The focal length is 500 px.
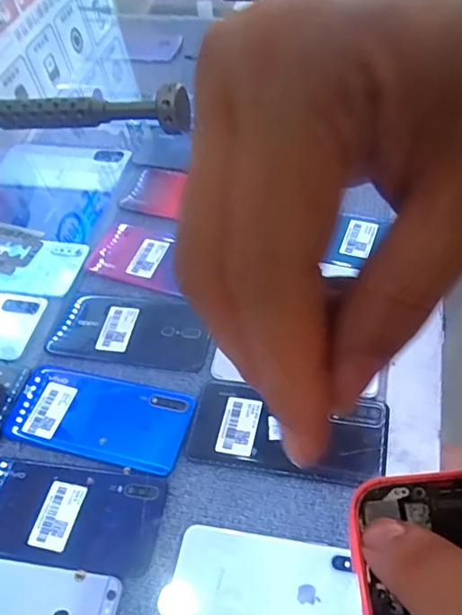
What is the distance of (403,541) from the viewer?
93mm

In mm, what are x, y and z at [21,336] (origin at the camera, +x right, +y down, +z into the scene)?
(-204, 30, 509)

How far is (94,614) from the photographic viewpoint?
1.153 feet

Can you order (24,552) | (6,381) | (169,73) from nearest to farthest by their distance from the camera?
(24,552) → (6,381) → (169,73)

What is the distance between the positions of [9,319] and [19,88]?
1.66 meters

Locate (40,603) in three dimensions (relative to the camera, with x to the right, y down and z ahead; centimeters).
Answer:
(-13.8, 21.7, 36.1)

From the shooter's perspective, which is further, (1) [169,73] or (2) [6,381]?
(1) [169,73]

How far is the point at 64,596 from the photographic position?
0.36 m

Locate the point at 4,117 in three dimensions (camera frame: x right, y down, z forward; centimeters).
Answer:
(-9.4, -7.8, 22.5)

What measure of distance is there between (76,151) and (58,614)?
53.9 cm

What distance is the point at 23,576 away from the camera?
376 millimetres

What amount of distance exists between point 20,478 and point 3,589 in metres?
0.08

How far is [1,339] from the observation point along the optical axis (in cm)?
51.2

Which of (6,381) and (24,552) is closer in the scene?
(24,552)

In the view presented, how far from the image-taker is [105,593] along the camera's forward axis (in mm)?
359

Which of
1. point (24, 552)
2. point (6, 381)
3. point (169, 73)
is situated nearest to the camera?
point (24, 552)

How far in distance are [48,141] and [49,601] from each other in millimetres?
536

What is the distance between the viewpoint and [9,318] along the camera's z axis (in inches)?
20.59

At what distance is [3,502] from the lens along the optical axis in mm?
414

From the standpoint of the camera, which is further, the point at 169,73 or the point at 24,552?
the point at 169,73

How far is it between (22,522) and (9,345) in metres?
0.18

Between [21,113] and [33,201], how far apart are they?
409 mm

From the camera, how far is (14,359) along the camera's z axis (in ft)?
1.63
